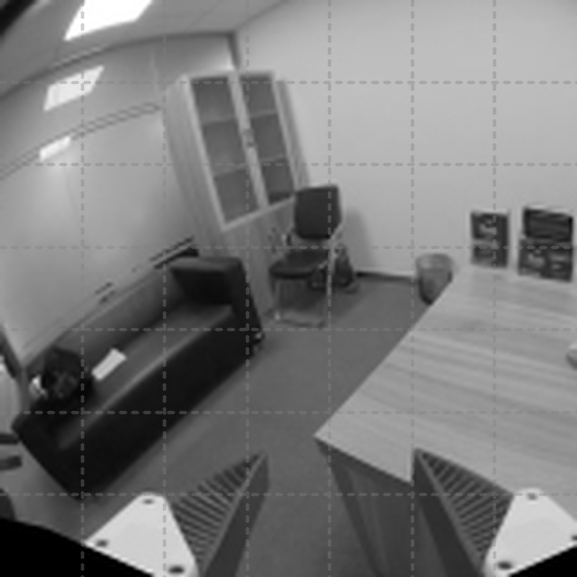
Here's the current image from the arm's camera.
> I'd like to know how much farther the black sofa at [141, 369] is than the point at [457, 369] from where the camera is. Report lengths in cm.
101 cm
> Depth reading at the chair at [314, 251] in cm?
237 cm
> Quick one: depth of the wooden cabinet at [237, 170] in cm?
212 cm
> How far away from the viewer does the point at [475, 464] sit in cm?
28 cm
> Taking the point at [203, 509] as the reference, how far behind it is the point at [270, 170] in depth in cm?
223 cm
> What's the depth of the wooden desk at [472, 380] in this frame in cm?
41 cm
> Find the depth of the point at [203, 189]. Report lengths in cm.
201 cm
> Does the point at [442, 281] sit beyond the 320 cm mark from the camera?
No
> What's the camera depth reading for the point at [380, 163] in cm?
209 cm
